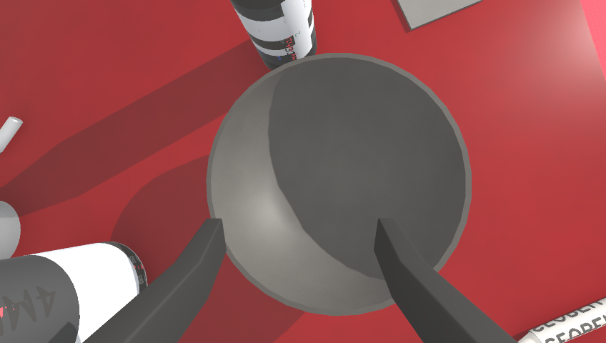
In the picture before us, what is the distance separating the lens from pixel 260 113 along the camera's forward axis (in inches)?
6.95

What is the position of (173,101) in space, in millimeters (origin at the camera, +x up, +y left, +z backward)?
(60, 112, -225)

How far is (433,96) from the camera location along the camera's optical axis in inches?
5.70

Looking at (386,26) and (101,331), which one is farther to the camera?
(386,26)

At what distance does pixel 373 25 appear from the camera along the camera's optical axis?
207mm

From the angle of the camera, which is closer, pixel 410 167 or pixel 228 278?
pixel 410 167

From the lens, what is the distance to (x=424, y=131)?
16.1cm

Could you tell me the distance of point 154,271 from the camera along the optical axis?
210mm

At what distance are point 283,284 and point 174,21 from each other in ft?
0.79

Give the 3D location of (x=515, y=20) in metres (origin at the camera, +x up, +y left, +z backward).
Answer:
(0.112, -0.158, -0.193)

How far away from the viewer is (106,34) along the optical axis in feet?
0.79

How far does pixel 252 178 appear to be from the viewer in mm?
186

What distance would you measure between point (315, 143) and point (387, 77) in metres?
0.07

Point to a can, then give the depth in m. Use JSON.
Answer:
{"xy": [66, 291], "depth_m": 0.149}

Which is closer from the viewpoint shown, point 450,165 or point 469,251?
point 450,165

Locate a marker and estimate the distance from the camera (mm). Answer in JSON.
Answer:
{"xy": [569, 325], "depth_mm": 159}

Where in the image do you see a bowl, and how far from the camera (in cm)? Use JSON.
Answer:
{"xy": [336, 179], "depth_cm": 19.4}

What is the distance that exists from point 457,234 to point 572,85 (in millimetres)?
151

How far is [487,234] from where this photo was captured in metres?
0.18

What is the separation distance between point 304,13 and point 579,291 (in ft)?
0.82
